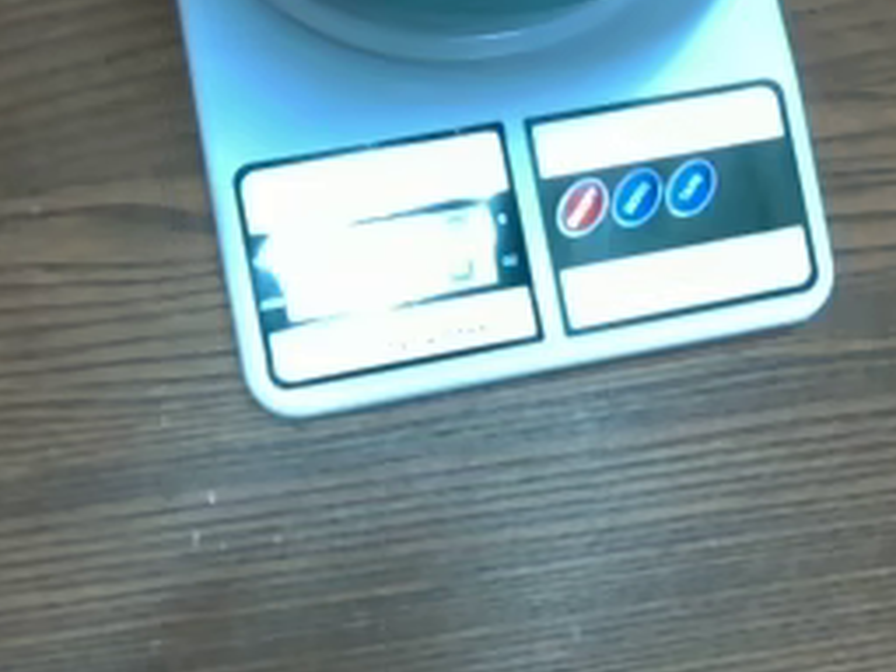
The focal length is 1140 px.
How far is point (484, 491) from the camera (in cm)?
29.3
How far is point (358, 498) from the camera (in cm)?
29.0
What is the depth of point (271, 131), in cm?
28.0
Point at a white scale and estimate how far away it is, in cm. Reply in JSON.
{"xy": [516, 201], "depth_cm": 28.6}
